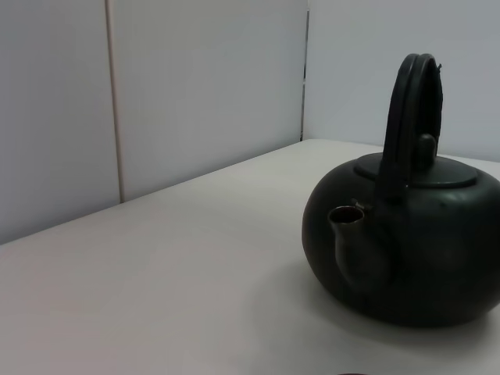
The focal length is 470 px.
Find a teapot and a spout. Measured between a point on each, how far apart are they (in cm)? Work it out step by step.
Teapot: pixel (401, 222), depth ≈ 25.1 cm
Spout: pixel (363, 262), depth ≈ 23.8 cm
Offset in the image plane ≈ 3.0 cm
Depth offset = 25.1 − 23.8 = 1.3 cm
Straight-line distance = √(offset in the image plane² + depth offset²) = √(3.0² + 1.3²) = 3.3 cm
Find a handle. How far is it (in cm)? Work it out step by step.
Pixel: (414, 120)
Edge pixels: (400, 200), (426, 54)
Apparent size = √((426 − 400)² + (200 − 54)²) = 148 px
Actual size ≈ 8.6 cm
Depth = focal length × actual size ÷ apparent size = 470 × 8.6 ÷ 148 = 27.3 cm
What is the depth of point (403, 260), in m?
0.25
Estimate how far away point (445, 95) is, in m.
0.69
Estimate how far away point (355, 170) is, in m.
0.29
